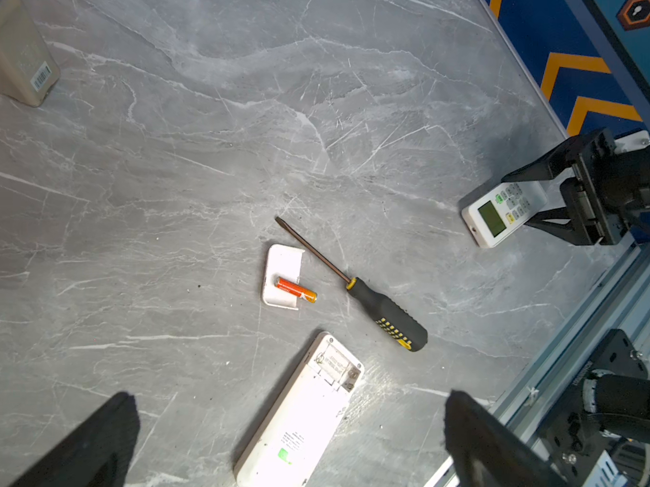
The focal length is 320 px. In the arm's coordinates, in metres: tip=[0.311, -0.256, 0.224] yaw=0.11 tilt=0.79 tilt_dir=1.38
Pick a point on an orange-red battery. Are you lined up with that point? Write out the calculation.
Orange-red battery: at (295, 289)
Going straight down, the gripper lands at: (221, 354)
Error right in the picture: about 0.065 m
Error up in the picture: about 0.054 m
Picture right, in the arm's axes = (cos(yaw), sin(yaw)) = (cos(0.11), sin(0.11)) = (0.994, 0.110)
Picture up, in the arm's axes = (-sin(yaw), cos(yaw)) = (-0.110, 0.994)
Move = error right * picture right + error up * picture up = 0.065 * (0.994, 0.110) + 0.054 * (-0.110, 0.994) = (0.059, 0.061) m
Target = tip + move = (0.311, -0.256) + (0.059, 0.061) = (0.370, -0.195) m
Length of the move = sqrt(0.059^2 + 0.061^2) = 0.085 m
Lined up (within 0.02 m)? 0.085 >= 0.02, so no
